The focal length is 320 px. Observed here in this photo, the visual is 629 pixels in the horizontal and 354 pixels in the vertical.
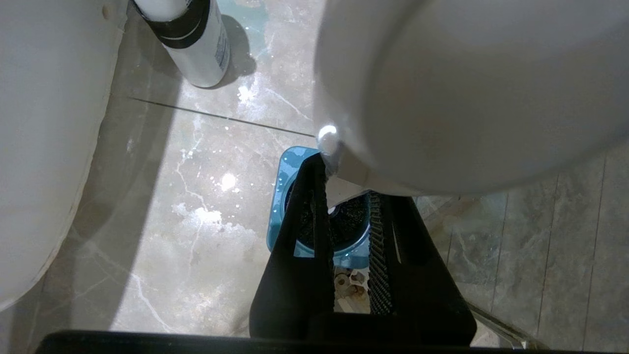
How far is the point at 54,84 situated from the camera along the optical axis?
1.144ft

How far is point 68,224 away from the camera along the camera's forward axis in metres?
0.410

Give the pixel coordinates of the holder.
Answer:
(282,197)

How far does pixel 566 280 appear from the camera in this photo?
471 millimetres

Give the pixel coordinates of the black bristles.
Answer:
(349,216)

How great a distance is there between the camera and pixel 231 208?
0.435 m

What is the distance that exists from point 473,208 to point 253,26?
1.345 feet

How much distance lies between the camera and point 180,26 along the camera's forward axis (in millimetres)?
290

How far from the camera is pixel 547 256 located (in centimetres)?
46.8

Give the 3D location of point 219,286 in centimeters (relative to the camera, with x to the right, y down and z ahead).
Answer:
(-12.8, 15.1, 42.6)

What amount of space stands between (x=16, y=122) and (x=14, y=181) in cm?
6.2

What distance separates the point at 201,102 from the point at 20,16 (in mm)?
193

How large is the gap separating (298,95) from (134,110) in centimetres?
22.6

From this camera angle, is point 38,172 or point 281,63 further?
point 281,63

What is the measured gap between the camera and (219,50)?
0.390m

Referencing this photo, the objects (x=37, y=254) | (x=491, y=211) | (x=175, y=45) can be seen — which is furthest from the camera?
(x=491, y=211)

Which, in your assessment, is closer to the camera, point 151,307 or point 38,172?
point 38,172

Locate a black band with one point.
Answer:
(186,30)

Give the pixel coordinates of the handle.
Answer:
(347, 190)

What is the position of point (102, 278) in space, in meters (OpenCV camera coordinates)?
(-0.279, 0.137, 0.413)

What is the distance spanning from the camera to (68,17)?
35.4 cm
